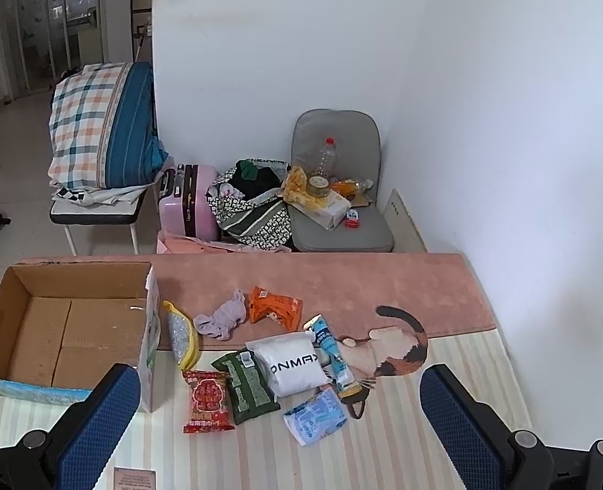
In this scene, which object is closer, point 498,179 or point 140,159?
point 498,179

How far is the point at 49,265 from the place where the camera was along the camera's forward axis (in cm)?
50.1

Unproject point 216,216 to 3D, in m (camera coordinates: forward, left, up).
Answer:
(1.226, 0.315, 0.109)

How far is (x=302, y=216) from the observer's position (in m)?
1.290

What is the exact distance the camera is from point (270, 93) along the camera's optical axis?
1.199 meters

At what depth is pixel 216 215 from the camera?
1223mm

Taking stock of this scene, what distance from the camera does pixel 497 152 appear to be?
0.709 meters

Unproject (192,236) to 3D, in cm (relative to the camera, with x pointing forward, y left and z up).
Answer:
(126.9, 42.4, 3.8)

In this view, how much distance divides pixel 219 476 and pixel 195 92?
1.233m

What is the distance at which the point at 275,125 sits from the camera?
4.254ft

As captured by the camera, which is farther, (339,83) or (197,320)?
(339,83)

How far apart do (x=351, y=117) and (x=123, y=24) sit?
3154mm

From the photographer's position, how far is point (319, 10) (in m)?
0.975

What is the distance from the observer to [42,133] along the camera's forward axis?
2.328 metres

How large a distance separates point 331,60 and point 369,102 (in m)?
0.236

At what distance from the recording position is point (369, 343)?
0.627 m

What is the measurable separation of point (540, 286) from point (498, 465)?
690 mm

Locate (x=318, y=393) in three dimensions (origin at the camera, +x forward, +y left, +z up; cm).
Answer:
(52.1, -3.0, -24.7)

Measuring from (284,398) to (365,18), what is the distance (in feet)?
3.962

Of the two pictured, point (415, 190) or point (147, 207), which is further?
point (147, 207)

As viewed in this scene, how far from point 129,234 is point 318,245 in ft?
3.535

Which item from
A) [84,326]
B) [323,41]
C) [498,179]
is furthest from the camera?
[323,41]

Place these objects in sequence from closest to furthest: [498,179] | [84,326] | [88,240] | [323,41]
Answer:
[84,326] < [498,179] < [323,41] < [88,240]
